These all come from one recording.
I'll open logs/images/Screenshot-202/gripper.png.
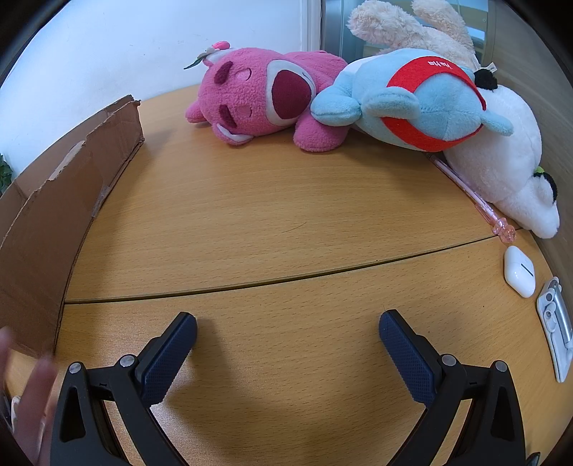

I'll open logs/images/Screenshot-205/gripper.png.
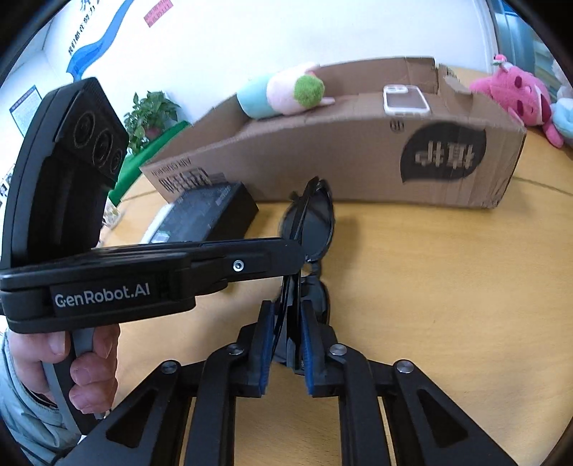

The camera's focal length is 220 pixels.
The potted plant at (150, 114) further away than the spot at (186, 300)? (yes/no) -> Yes
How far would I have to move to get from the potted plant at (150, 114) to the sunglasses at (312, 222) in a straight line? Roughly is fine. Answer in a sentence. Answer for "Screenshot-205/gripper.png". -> A straight line from the potted plant at (150, 114) to the sunglasses at (312, 222) would be 51 in long.
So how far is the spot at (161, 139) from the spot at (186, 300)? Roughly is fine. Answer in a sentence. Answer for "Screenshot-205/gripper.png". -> distance from the spot at (161, 139) to the spot at (186, 300) is roughly 52 in
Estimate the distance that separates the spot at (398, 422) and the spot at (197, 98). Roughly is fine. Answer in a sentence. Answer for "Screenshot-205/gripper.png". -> From the spot at (398, 422) to the spot at (197, 98) it is 54 in.
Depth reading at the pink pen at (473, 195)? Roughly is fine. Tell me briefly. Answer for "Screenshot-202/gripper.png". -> The pink pen at (473, 195) sits 7 in from the camera.
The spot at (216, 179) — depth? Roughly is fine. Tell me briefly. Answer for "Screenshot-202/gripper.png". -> The depth of the spot at (216, 179) is 7 in.
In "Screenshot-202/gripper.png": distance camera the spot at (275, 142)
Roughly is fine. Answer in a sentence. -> The range from the camera to the spot at (275, 142) is 9 in.
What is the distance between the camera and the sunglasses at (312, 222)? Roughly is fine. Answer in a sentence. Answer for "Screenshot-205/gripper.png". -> The estimated depth of the sunglasses at (312, 222) from the camera is 6 in.
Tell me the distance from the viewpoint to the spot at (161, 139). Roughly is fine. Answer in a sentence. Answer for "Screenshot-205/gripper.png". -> The spot at (161, 139) appears at a camera distance of 40 in.
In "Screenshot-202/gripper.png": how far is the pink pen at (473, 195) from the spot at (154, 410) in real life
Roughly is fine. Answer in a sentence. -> As the crow flies, the spot at (154, 410) to the pink pen at (473, 195) is 13 in.
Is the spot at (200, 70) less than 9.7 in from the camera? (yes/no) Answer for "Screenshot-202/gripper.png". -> No
